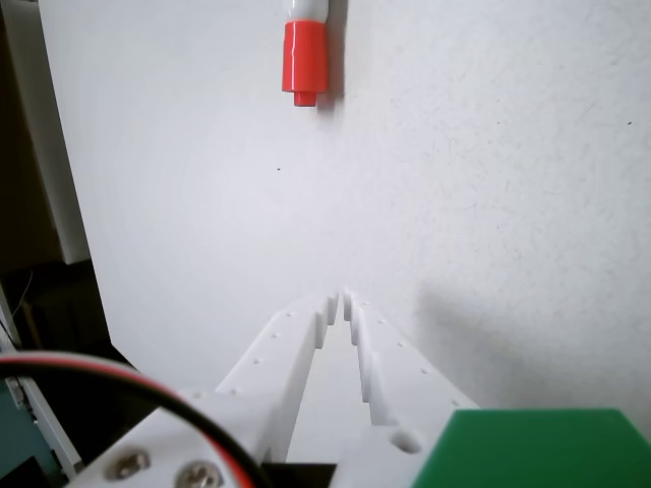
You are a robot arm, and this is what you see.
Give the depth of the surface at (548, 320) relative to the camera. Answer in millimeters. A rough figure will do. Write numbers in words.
one hundred nine millimetres
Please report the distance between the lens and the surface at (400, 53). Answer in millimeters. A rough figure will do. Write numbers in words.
one hundred sixteen millimetres
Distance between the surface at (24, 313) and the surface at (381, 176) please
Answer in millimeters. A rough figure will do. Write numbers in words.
three thousand one hundred eighty-six millimetres
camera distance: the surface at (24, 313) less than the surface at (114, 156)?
nope
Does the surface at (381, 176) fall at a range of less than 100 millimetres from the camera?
nope
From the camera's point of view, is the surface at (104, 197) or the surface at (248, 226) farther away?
the surface at (104, 197)
